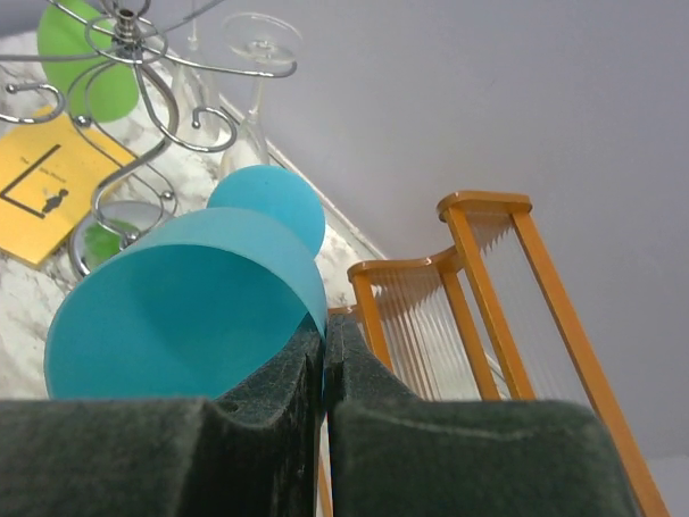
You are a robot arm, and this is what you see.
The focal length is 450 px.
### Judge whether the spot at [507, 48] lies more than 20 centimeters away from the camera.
yes

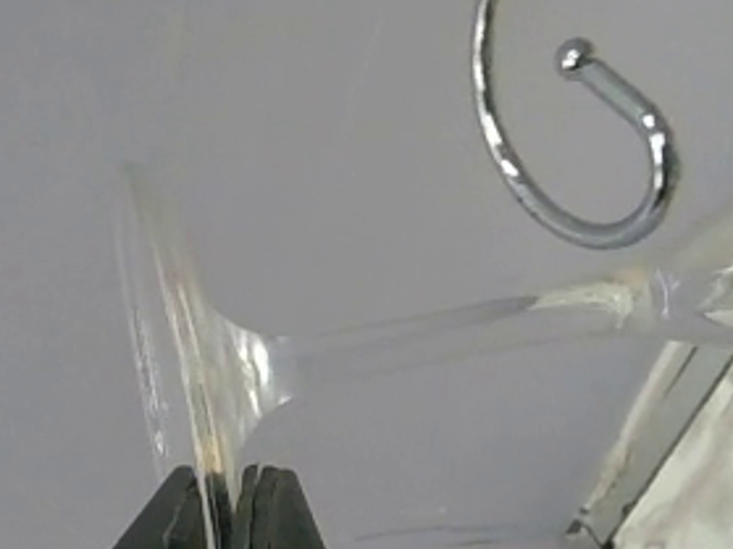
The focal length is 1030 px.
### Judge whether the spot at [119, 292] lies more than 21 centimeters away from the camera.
yes

